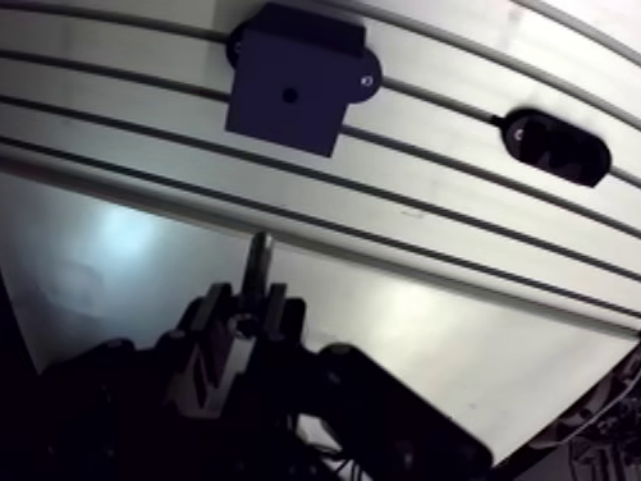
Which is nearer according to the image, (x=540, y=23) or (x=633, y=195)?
(x=540, y=23)

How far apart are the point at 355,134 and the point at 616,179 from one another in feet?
0.780

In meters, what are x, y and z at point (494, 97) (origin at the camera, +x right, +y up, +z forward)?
(0.133, 0.111, 0.351)

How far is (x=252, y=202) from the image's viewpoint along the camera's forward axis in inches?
17.87

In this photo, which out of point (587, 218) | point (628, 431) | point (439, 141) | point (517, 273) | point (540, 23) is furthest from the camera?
point (628, 431)

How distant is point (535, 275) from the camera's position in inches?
18.27

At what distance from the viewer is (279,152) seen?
0.409 metres

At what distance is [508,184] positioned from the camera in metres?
0.404

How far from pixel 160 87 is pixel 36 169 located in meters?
0.181

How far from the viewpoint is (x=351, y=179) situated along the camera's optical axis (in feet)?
1.381

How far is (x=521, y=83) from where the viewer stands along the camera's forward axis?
0.340 meters

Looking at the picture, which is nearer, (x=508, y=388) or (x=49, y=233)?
(x=49, y=233)

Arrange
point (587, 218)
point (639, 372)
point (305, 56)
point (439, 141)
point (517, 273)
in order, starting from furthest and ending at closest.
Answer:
1. point (639, 372)
2. point (517, 273)
3. point (587, 218)
4. point (439, 141)
5. point (305, 56)

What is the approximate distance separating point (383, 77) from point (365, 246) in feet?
0.558

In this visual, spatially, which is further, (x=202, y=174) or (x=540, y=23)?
(x=202, y=174)

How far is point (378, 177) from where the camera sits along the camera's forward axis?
16.24 inches

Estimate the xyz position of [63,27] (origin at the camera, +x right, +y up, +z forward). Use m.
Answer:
(-0.218, 0.180, 0.344)

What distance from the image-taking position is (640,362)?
1.684 ft

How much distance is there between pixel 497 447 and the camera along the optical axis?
680mm

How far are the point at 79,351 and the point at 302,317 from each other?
0.609 meters

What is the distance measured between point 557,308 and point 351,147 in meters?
0.294

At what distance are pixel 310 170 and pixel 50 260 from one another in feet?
1.101

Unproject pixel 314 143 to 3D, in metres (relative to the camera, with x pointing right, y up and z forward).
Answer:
(-0.004, 0.063, 0.319)
